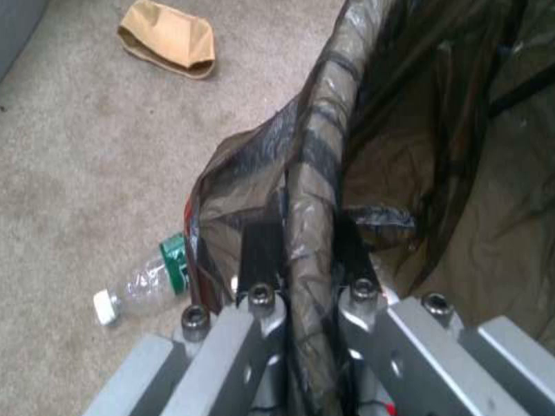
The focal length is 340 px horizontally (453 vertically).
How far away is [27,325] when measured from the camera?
440mm

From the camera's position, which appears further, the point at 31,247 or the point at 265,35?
the point at 265,35

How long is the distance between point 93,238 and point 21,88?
0.956 ft

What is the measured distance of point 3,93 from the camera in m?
0.59

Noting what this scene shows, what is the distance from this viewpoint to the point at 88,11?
28.72 inches

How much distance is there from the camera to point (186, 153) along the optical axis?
0.60m

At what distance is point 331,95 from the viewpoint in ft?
0.39

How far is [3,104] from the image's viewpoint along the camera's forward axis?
581 millimetres

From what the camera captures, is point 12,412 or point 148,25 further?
point 148,25

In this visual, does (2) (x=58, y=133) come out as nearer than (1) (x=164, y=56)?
Yes

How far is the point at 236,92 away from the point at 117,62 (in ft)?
0.80

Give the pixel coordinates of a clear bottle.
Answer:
(141,285)

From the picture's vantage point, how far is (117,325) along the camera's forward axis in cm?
45.6

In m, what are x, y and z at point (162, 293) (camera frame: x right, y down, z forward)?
(-0.155, 0.086, 0.457)

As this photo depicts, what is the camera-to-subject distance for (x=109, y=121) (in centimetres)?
60.6

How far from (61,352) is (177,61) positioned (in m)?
0.44

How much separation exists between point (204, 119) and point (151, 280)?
0.28 m

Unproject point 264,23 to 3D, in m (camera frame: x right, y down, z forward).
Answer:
(-0.030, -0.330, 0.813)
